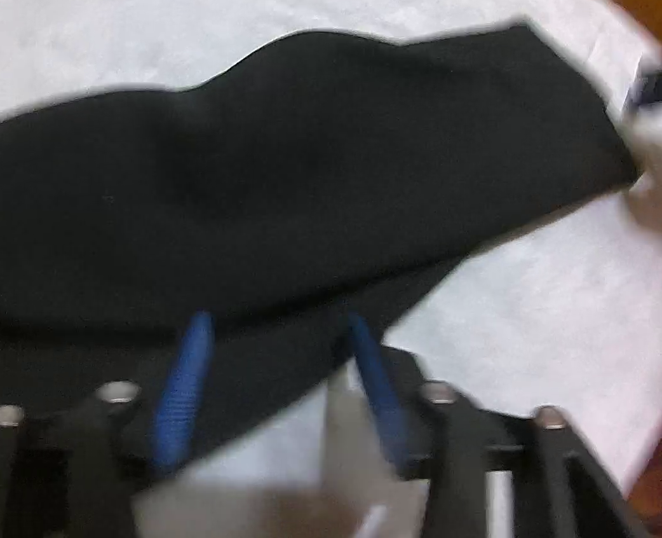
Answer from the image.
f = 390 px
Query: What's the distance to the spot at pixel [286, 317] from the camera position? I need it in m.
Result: around 0.148 m
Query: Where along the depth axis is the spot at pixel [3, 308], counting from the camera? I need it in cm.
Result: around 11.3 cm
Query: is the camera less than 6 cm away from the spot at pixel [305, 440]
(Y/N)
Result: N
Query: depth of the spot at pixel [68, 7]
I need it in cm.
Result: around 24.6 cm
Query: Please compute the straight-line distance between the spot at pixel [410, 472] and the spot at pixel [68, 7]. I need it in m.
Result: around 0.427 m
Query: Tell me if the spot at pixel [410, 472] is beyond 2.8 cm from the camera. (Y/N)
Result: Y
